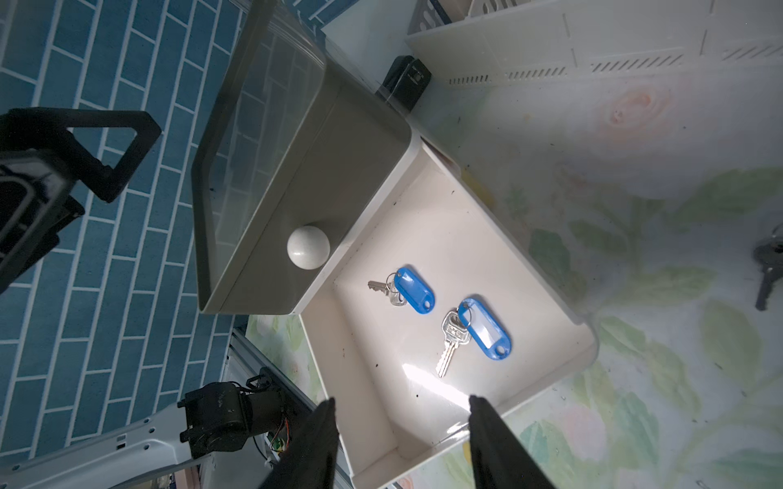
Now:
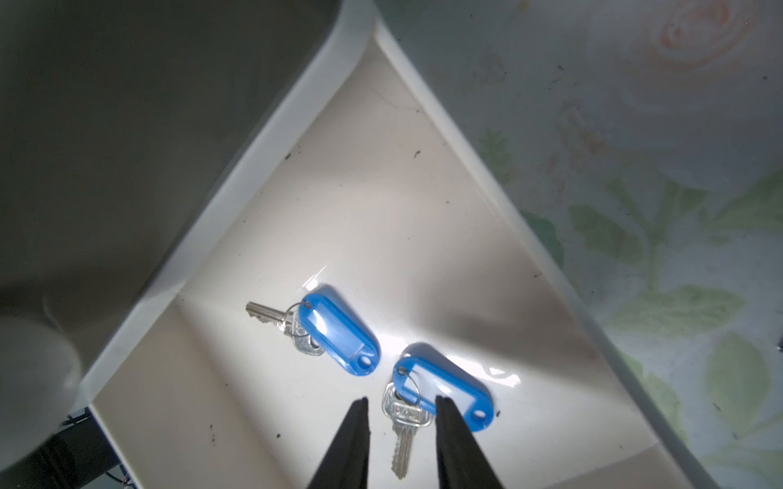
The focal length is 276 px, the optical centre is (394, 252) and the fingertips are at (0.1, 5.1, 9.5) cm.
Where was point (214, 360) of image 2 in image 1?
[346, 319]
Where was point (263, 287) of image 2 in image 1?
[376, 271]
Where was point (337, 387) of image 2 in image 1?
[412, 324]
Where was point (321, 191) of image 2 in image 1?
[408, 217]
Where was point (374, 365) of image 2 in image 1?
[432, 306]
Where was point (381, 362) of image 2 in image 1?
[436, 305]
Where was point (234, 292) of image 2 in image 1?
[361, 276]
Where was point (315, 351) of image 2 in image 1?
[401, 303]
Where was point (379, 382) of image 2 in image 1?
[435, 315]
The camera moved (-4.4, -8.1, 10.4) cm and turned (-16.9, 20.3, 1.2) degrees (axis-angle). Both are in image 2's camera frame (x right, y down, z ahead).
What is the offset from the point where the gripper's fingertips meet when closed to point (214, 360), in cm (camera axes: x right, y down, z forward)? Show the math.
In image 1: (346, 319)
Lens distortion: small
Without the rotation = (346, 319) rotated by (16.9, -20.3, -1.2) degrees = (237, 241)
Shift in y = 241 - 360 = -119 px
Pixels from centre = 241 - 252 = -11 px
Depth = (focal length × move down - pixels from centre × move ahead) / shift = (276 × (-8.1) - (-11) × 10.4) / (-119) = (-2235.6 - (-114.4)) / (-119) = -2121.2 / (-119) = 17.8 cm
Right of the camera ≈ -11.6 cm
Down from the camera ≈ 6.5 cm
From the fingertips = (right, down, depth) - fingertips = (-11.6, 6.5, 17.8) - (0.1, 5.1, 9.5) = (-11.7, 1.4, 8.3) cm
Would the fingertips close on that exact spot? no
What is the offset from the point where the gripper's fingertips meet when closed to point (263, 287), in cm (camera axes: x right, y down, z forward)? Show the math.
In image 1: (376, 271)
Lens distortion: small
Without the rotation = (376, 271) rotated by (16.9, -20.3, -1.2) degrees = (268, 187)
Shift in y = 187 - 287 = -100 px
Pixels from centre = 187 - 252 = -65 px
Depth = (focal length × move down - pixels from centre × move ahead) / shift = (276 × (-8.1) - (-65) × 10.4) / (-100) = (-2235.6 - (-676)) / (-100) = -1559.6 / (-100) = 15.6 cm
Right of the camera ≈ -7.5 cm
Down from the camera ≈ 1.8 cm
From the fingertips = (right, down, depth) - fingertips = (-7.5, 1.8, 15.6) - (0.1, 5.1, 9.5) = (-7.6, -3.3, 6.1) cm
Would the fingertips close on that exact spot? no
